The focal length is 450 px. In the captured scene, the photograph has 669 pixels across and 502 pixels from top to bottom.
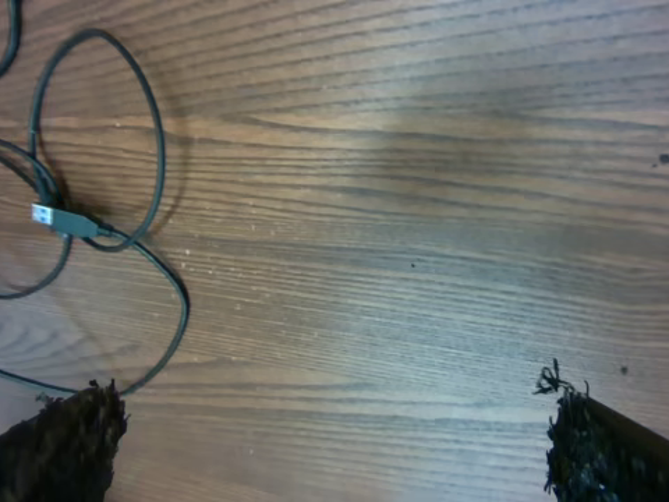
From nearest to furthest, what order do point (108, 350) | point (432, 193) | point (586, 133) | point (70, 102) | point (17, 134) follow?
point (586, 133) → point (432, 193) → point (70, 102) → point (17, 134) → point (108, 350)

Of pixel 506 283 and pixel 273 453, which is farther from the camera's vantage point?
pixel 273 453

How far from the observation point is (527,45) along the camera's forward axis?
0.194 m

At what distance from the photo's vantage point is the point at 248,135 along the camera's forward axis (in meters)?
0.251

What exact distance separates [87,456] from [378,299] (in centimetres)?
19.2

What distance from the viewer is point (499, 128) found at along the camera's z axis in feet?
0.686

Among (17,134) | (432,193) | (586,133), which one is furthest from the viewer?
(17,134)

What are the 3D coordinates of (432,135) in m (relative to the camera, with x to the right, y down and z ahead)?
(0.048, -0.056, 0.220)

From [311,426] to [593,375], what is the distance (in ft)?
0.591

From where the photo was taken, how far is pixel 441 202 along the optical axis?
0.230 metres

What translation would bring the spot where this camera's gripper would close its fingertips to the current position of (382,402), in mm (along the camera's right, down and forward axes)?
(29, 62, 192)

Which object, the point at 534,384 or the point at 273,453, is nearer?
the point at 534,384

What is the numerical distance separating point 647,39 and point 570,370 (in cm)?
16.1

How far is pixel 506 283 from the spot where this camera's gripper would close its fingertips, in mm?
166

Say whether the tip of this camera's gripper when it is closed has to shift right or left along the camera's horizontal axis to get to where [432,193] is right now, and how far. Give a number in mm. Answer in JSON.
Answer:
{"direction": "right", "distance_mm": 49}

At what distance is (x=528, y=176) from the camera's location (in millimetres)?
212

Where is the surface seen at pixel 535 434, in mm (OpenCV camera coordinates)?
(117, 106, 259)

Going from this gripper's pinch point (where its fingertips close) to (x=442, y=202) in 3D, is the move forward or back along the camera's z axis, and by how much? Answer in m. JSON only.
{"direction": "forward", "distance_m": 0.135}

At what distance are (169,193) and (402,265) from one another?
150mm

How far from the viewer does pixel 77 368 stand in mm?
374

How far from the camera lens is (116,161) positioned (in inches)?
11.27

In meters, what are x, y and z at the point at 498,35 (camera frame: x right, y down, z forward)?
(0.072, -0.095, 0.196)

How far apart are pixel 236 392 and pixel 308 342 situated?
0.078 m

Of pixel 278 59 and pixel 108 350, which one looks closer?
pixel 278 59

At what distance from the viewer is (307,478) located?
0.334 meters

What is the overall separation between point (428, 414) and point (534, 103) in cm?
18.7

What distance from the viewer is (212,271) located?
29.3 cm
